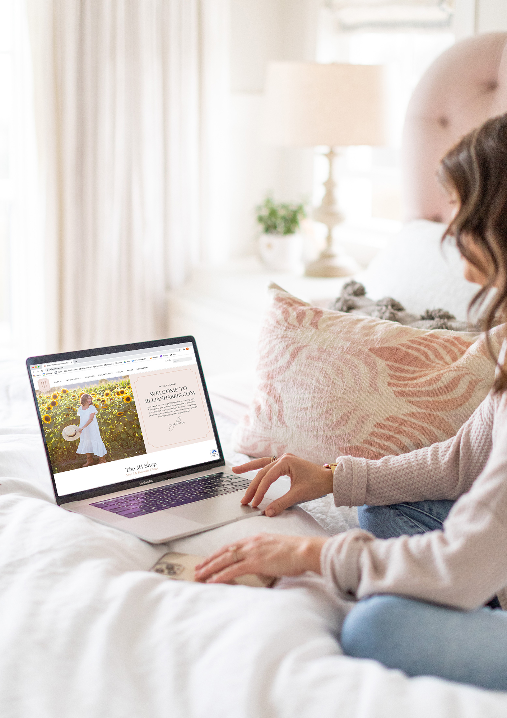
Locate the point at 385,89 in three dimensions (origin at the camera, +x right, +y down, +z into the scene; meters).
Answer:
(0.45, -0.92, 2.37)

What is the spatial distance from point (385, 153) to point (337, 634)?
2.44 metres

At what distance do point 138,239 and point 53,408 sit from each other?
1.89 meters

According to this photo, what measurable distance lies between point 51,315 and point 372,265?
4.87 feet

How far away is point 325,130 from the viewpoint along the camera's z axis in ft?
7.76

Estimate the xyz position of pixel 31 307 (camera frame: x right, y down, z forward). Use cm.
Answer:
(-91, -21, 283)

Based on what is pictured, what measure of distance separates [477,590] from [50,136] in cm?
244

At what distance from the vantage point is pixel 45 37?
2.55 metres

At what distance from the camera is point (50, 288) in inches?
109

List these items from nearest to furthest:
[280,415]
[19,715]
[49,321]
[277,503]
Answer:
[19,715], [277,503], [280,415], [49,321]

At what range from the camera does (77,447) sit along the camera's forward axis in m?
1.08

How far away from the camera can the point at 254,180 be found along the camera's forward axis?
3.22m

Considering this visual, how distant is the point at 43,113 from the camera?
261 centimetres

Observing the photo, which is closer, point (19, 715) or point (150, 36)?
point (19, 715)

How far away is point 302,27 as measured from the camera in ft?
9.88

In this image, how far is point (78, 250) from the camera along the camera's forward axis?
9.23 ft

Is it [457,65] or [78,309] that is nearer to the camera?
[457,65]

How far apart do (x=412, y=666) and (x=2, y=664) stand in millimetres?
393

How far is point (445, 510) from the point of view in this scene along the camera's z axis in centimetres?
103

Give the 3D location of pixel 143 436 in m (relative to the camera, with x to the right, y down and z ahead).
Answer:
(-0.18, 0.13, 1.13)

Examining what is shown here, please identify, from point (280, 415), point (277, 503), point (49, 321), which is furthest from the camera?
point (49, 321)

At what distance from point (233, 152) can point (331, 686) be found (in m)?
2.80
